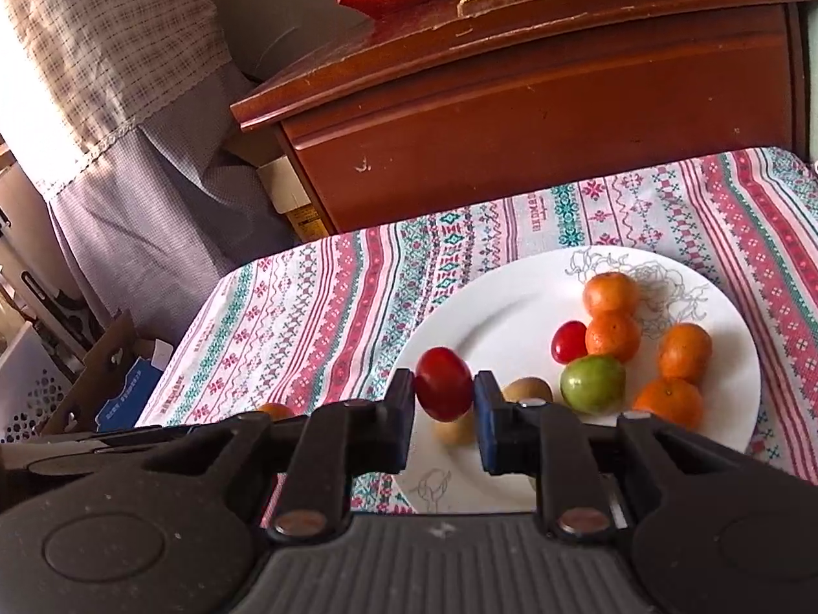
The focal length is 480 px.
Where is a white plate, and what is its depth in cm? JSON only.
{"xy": [499, 322], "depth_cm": 30.3}
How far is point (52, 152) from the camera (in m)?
0.480
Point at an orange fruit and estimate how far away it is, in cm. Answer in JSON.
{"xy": [675, 400], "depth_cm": 19.0}
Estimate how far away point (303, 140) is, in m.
0.412
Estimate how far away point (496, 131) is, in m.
0.372
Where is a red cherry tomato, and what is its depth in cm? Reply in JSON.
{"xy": [442, 374], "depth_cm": 14.4}
